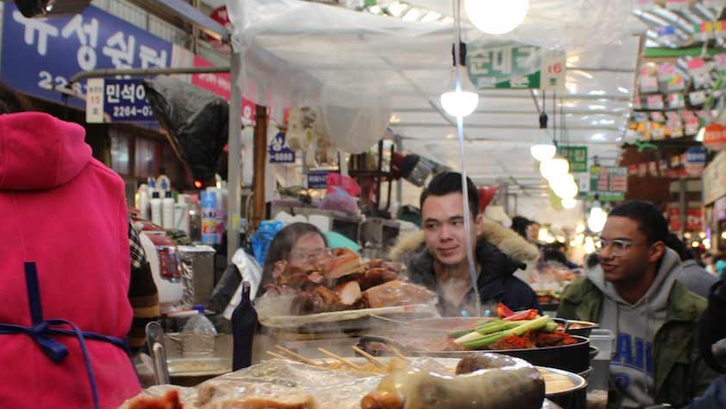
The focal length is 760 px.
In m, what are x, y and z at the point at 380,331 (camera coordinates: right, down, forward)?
(0.06, 0.41, 2.46)

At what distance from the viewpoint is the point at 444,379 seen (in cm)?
115

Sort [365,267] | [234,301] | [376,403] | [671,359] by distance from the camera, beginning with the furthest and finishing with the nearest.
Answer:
[234,301] > [671,359] > [365,267] > [376,403]

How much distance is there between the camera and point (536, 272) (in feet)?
35.0

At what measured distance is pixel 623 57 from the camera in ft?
25.8

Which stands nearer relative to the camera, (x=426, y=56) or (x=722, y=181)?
(x=426, y=56)

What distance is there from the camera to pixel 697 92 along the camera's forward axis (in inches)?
1040

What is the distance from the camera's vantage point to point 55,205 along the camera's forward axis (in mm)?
2368

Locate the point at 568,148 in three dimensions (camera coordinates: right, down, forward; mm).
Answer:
(4415, -1194, 16073)

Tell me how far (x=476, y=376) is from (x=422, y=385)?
15cm

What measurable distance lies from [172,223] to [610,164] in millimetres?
21241

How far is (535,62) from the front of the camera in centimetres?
685

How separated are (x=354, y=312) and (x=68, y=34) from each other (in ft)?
25.4

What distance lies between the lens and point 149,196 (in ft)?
27.1

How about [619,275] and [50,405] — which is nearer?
[50,405]

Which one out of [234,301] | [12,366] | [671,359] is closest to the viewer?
[12,366]

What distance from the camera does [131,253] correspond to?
283 centimetres

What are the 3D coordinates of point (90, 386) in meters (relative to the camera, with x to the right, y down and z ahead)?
(-0.80, 0.54, 2.27)

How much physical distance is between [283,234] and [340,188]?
10.3 feet

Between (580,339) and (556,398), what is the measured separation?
699mm

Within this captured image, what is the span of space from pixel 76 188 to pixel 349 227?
6.34 meters

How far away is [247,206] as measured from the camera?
7.49 meters

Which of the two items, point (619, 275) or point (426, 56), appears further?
point (426, 56)
